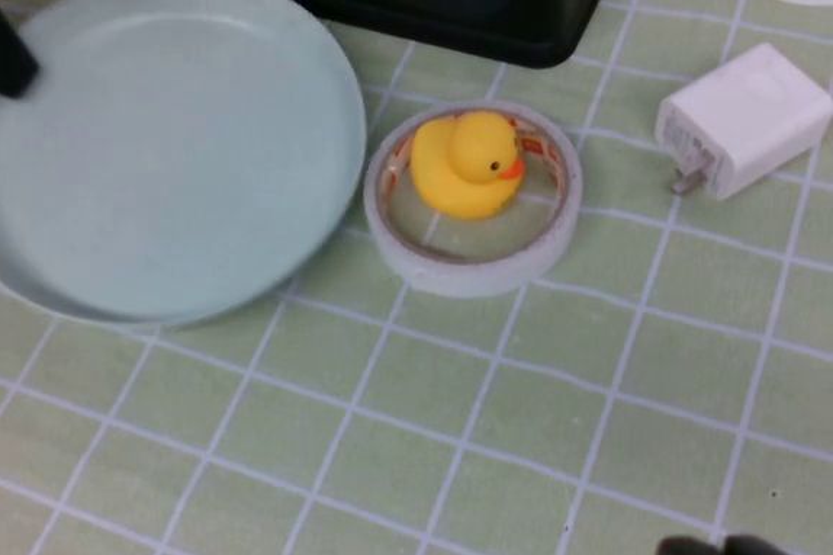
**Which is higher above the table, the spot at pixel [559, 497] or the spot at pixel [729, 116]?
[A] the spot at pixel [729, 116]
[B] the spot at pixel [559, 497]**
[A] the spot at pixel [729, 116]

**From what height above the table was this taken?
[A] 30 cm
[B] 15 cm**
[A] 30 cm

